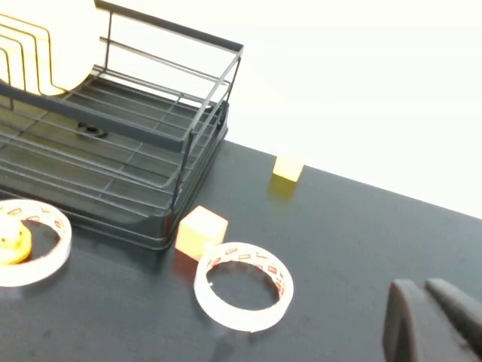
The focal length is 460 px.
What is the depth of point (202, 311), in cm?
41.9
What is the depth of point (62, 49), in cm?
59.0
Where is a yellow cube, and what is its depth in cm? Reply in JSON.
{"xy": [201, 230], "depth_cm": 45.0}
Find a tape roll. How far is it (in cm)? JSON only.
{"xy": [235, 318], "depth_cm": 40.6}
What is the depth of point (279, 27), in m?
0.63
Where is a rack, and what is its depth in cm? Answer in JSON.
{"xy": [117, 150], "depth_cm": 57.0}
